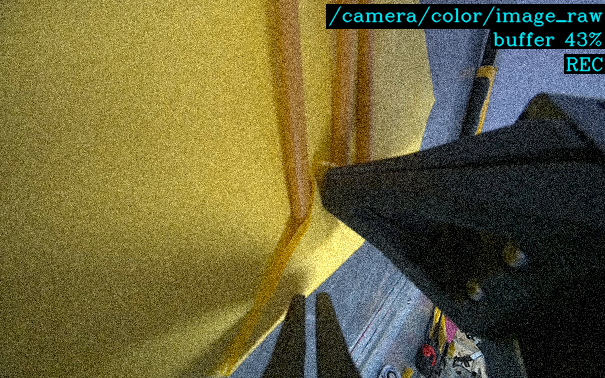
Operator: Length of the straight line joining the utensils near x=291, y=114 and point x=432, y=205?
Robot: Approximately 52 mm.
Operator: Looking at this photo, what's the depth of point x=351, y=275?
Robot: I'd say 154 mm.
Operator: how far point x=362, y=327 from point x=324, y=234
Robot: Somewhere around 143 mm.
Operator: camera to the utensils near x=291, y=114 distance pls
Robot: Approximately 73 mm.
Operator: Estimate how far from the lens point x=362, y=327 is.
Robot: Estimated at 202 mm.
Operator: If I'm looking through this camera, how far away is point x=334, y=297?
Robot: Maybe 144 mm.
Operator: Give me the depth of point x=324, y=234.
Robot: It's roughly 110 mm from the lens.
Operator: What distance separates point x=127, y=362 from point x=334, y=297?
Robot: They're about 111 mm apart.
